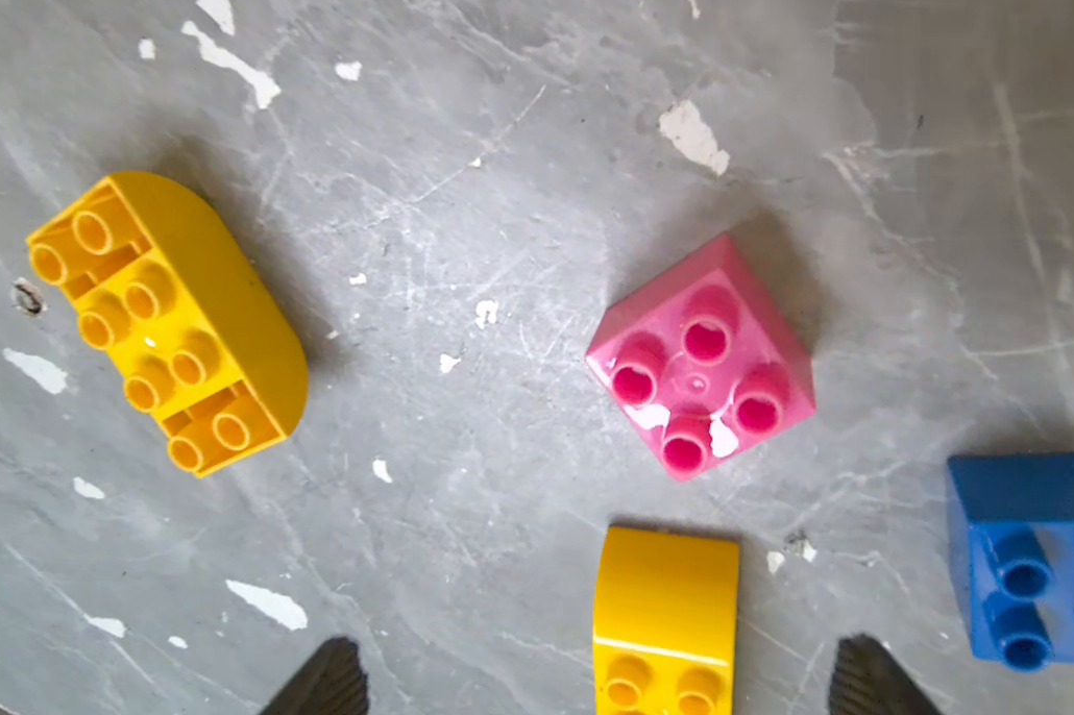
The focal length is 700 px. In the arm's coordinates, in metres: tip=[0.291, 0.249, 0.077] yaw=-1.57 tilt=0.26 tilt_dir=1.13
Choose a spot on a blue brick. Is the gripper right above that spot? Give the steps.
Blue brick: pixel (1056, 563)
Going straight down, the gripper lands at: (644, 458)
Error right in the image ≈ 0.076 m
Error up in the image ≈ -0.011 m
Image right, in the arm's axes = (cos(yaw), sin(yaw)) = (cos(-1.57), sin(-1.57)) = (0.001, -1.000)
Image up, in the arm's axes = (-sin(yaw), cos(yaw)) = (1.000, 0.001)
Move = error right × image right + error up × image up = 0.076 × (0.001, -1.000) + (-0.011) × (1.000, 0.001) = (-0.011, -0.076) m
New position = tip + move = (0.291, 0.249) + (-0.011, -0.076) = (0.280, 0.173) m
Distance to move = √((-0.011)² + (-0.076)²) = 0.077 m
Lined up (within 0.02 m)? 0.077 ≥ 0.02, so no
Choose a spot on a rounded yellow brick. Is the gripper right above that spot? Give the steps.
Rounded yellow brick: pixel (667, 654)
Going straight down, the gripper lands at: (644, 458)
Error right in the image ≈ 0.006 m
Error up in the image ≈ -0.048 m
Image right, in the arm's axes = (cos(yaw), sin(yaw)) = (cos(-1.57), sin(-1.57)) = (0.001, -1.000)
Image up, in the arm's axes = (-sin(yaw), cos(yaw)) = (1.000, 0.001)
Move = error right × image right + error up × image up = 0.006 × (0.001, -1.000) + (-0.048) × (1.000, 0.001) = (-0.048, -0.006) m
New position = tip + move = (0.291, 0.249) + (-0.048, -0.006) = (0.243, 0.243) m
Distance to move = √((-0.048)² + (-0.006)²) = 0.048 m
Lined up (within 0.02 m)? 0.048 ≥ 0.02, so no
